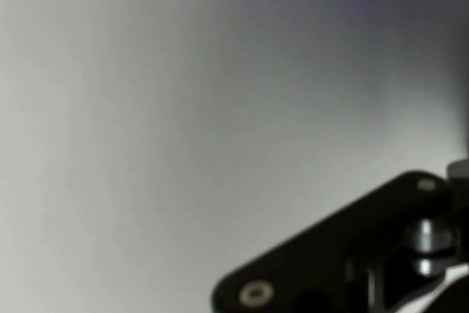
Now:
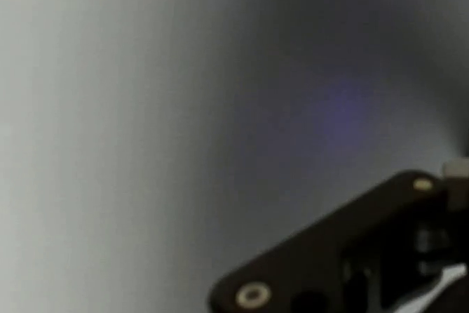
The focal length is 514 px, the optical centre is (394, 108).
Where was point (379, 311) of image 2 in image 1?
on the gripper
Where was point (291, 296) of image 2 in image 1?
on the gripper
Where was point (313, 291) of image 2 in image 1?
on the gripper
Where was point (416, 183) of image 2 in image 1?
on the gripper
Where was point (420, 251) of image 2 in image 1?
on the gripper
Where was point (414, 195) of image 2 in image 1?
on the gripper
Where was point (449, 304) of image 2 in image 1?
on the gripper
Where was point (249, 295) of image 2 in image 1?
on the gripper
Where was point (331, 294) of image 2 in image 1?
on the gripper
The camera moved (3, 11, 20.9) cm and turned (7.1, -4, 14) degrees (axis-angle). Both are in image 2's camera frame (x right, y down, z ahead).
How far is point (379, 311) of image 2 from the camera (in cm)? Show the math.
Match in image 1: it moves with the camera, so can't triangulate
Estimated depth: about 11.1 cm
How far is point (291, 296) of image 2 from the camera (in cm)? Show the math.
Match in image 1: it moves with the camera, so can't triangulate
Estimated depth: about 8.6 cm
